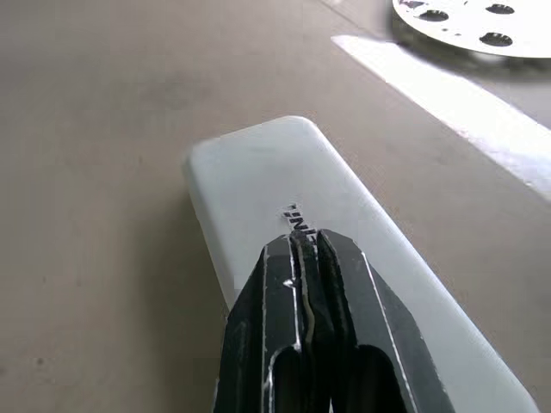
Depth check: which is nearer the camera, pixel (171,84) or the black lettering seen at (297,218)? The black lettering seen at (297,218).
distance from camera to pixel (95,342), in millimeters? About 151 millimeters from the camera.
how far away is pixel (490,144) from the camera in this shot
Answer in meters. Approximately 0.206 meters.
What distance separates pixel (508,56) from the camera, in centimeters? Roughly 27.0 centimeters.
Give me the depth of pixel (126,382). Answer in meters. About 0.139 meters.
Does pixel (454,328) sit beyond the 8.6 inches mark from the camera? No.
